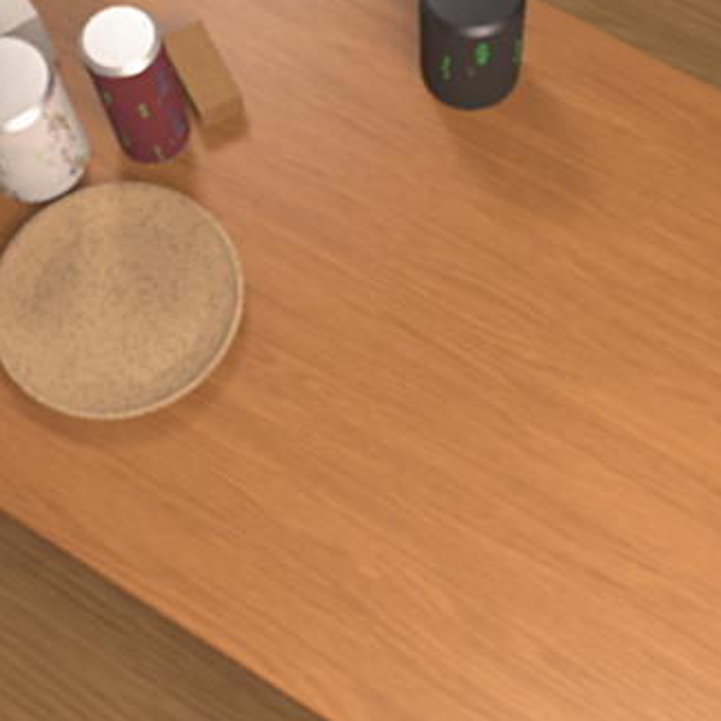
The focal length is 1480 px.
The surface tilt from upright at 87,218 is 69°.
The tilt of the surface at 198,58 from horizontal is 0°.
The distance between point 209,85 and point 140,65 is 12 cm.
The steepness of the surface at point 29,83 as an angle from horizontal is 0°.
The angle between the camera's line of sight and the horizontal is 70°.
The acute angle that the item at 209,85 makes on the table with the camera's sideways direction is 63°.
